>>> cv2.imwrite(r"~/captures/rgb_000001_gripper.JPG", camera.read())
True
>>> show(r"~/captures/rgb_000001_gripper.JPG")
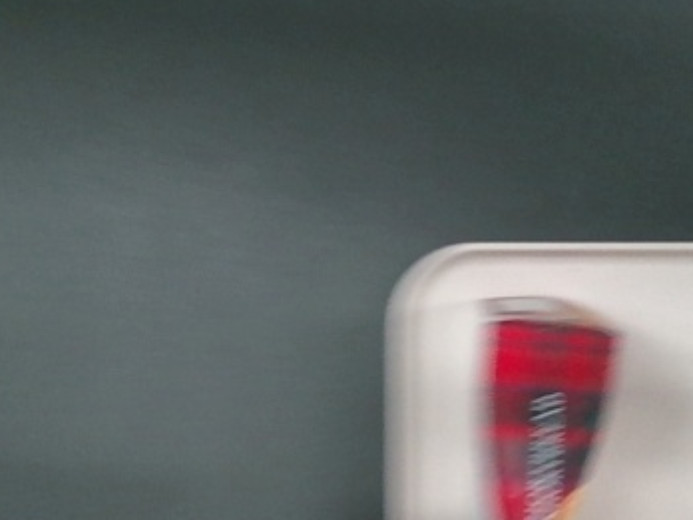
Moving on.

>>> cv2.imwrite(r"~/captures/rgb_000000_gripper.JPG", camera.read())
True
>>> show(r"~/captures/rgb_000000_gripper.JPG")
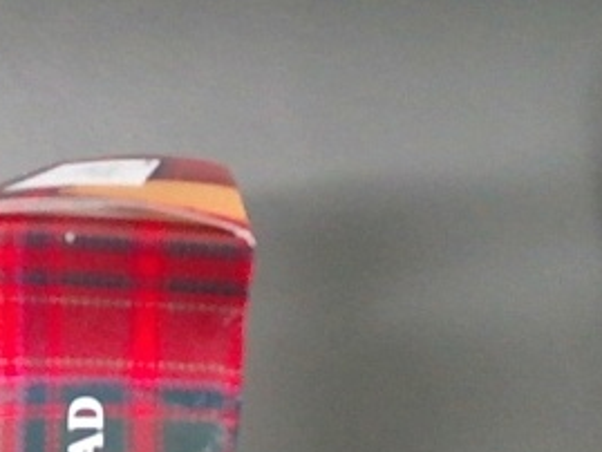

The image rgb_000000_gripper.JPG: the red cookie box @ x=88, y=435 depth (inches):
4
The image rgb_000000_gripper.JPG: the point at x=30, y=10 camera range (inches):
14
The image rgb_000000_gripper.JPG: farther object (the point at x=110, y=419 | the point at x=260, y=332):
point at x=260, y=332
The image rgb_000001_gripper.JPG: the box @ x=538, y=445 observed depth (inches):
10
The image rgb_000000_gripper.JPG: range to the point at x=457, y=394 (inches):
16
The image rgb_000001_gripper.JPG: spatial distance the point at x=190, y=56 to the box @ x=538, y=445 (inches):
9
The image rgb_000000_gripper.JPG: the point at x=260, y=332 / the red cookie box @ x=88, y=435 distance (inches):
11
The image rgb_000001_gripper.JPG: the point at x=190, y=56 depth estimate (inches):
14
